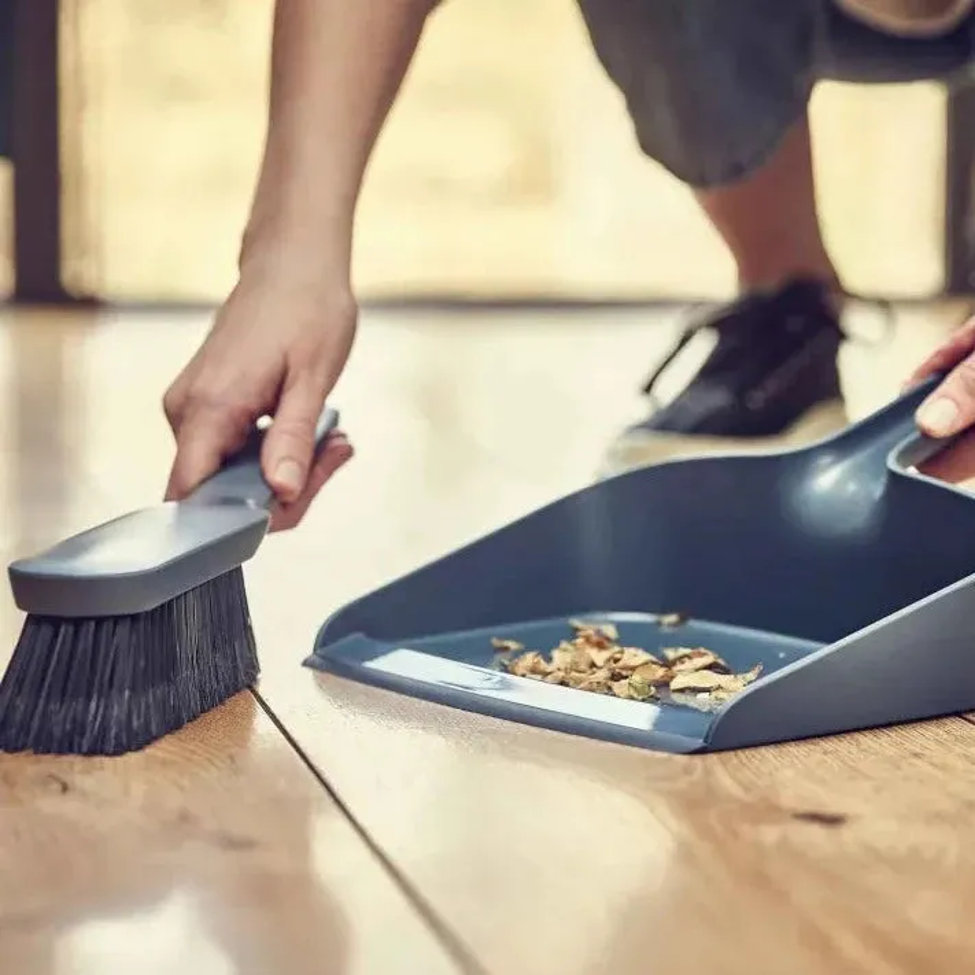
What is the distance between the camera and the dustpan lip at pixel column 497, row 704, in cm? Round it.
roughly 105 centimetres
Does the gap between the lens and the black sneaker at pixel column 749, row 383 exceed 400 centimetres? (yes/no)
no
Say the depth of the spot at column 689, row 791. Measure in cm. Round it.
roughly 96 centimetres
